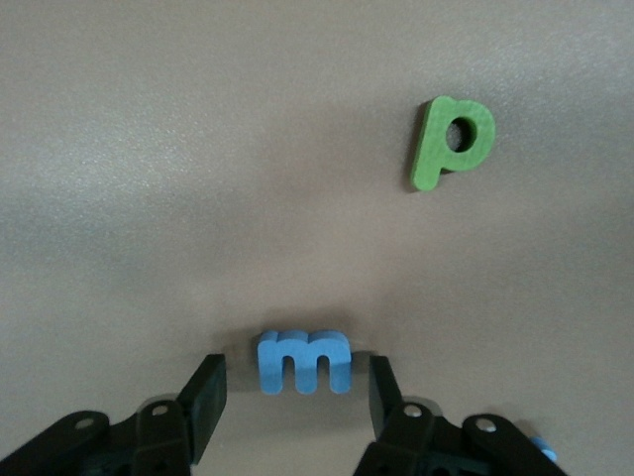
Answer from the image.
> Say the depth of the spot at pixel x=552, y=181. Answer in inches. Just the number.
5.5
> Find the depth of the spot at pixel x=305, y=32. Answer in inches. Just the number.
5.1
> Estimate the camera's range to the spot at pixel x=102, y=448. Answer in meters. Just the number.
0.103
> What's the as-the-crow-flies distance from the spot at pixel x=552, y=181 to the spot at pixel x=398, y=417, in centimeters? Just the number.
10.1
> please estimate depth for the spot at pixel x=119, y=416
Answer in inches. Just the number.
6.4
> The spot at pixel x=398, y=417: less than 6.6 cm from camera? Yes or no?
No.
